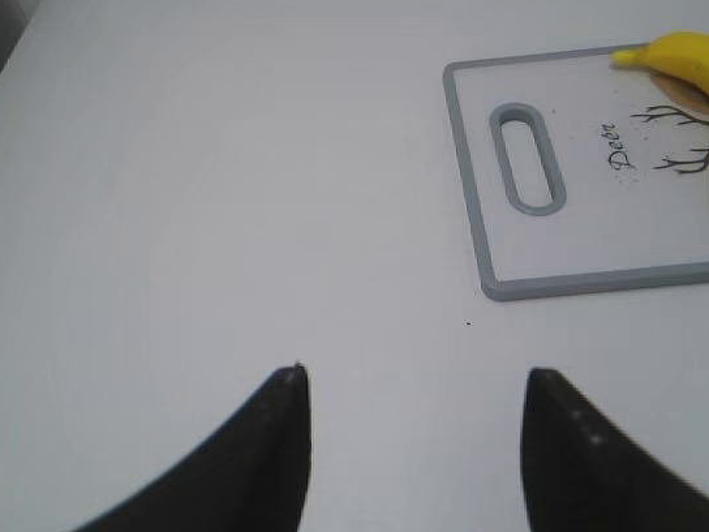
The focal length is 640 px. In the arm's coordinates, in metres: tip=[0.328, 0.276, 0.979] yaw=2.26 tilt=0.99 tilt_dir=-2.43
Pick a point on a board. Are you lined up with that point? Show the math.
Board: pixel (485, 214)
Going straight down, the gripper lands: below the picture
Gap right in the picture ≈ 0.044 m
Gap up in the picture ≈ 0.228 m
Picture right, in the arm's axes = (cos(yaw), sin(yaw)) = (cos(2.26), sin(2.26)) = (-0.636, 0.772)
Picture up, in the arm's axes = (-sin(yaw), cos(yaw)) = (-0.772, -0.636)
Move = gap right × picture right + gap up × picture up = 0.044 × (-0.636, 0.772) + 0.228 × (-0.772, -0.636) = (-0.204, -0.111) m
Target = tip + move = (0.328, 0.276) + (-0.204, -0.111) = (0.124, 0.165) m
Length of the move = √((-0.204)² + (-0.111)²) = 0.232 m
Lined up (within 0.02 m)? 0.232 ≥ 0.02, so no
